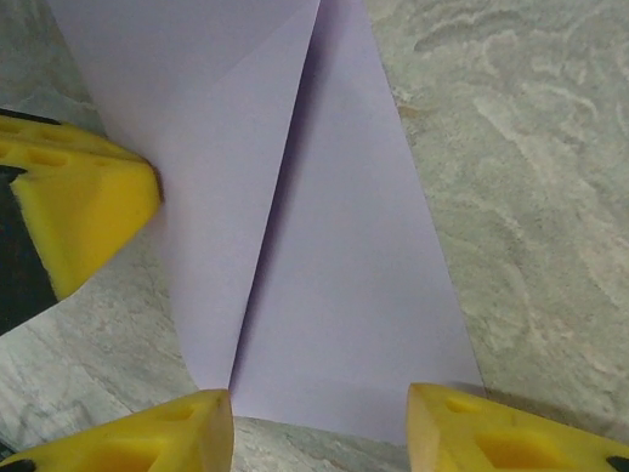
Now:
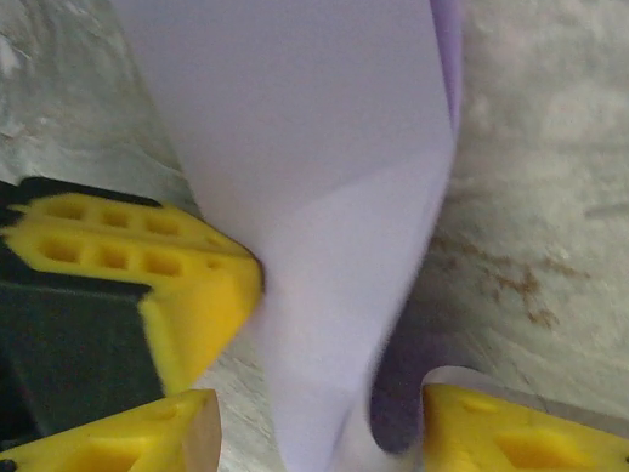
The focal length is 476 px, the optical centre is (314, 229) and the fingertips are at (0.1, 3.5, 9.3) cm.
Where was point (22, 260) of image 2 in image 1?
out of view
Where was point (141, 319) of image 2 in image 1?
[16, 201]
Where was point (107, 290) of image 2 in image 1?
out of view
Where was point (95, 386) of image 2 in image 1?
out of view
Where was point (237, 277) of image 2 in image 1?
[128, 176]
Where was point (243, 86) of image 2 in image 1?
out of view
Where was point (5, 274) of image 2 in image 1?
out of view
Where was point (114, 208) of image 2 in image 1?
[7, 121]
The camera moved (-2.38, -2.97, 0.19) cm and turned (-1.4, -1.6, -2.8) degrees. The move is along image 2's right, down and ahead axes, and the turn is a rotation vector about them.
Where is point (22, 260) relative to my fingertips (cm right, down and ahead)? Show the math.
Same point in image 1: out of view, so can't triangulate
Estimated depth ≈ 10.4 cm
Right of the camera = (x − centre x) × depth / focal length = (22 − 314) × 10.4 / 476 = -6.4 cm
Down from the camera = (y − centre y) × depth / focal length = (260 − 229) × 10.4 / 476 = 0.7 cm
Offset = (right, down, depth) − fingertips = (-6.4, 0.7, 10.4) − (0.1, 3.5, 9.3) = (-6.5, -2.8, 1.1) cm
Is that point where the fingertips would close? no
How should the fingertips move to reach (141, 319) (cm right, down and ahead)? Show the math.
Same point in image 1: (16, 201)
Lens distortion: small
Corrected for the turn = (16, 201) rotated by (1.4, 1.6, 2.8) degrees = (36, 176)
Parallax in y = 176 − 319 = -143 px
Pixels from centre = 176 − 229 = -53 px
Depth = (focal length × move down − pixels from centre × move ahead) / parallax = (476 × (-2.97) − (-53) × 0.19) / (-143) = (-1413.72 − (-10.07)) / (-143) = -1403.65 / (-143) = 9.8 cm
Right of the camera = (x − centre x) × depth / focal length = (141 − 314) × 9.8 / 476 = -3.6 cm
Down from the camera = (y − centre y) × depth / focal length = (319 − 229) × 9.8 / 476 = 1.9 cm
Offset = (right, down, depth) − fingertips = (-3.6, 1.9, 9.8) − (0.1, 3.5, 9.3) = (-3.7, -1.6, 0.5) cm
Is that point where the fingertips would close? maybe
